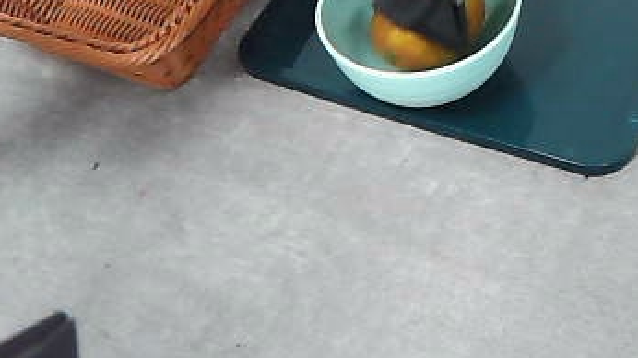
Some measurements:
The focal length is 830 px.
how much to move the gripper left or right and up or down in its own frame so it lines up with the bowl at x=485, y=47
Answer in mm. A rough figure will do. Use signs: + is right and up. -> [57, -47]
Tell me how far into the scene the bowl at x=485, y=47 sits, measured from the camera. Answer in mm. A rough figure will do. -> 457
